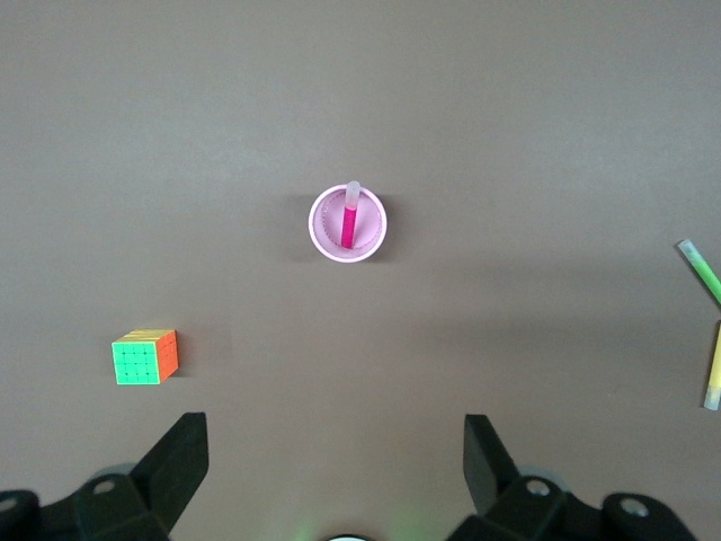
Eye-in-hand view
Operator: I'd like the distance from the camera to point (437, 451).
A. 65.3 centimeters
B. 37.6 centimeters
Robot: A
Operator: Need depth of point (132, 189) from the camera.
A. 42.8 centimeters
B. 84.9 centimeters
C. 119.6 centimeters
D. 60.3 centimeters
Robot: D
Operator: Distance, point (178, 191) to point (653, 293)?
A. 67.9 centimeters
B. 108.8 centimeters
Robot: A
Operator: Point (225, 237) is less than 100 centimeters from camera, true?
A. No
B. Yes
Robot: B
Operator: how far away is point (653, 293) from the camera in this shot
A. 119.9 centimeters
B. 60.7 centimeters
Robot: B
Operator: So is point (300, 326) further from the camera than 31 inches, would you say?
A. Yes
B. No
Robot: B
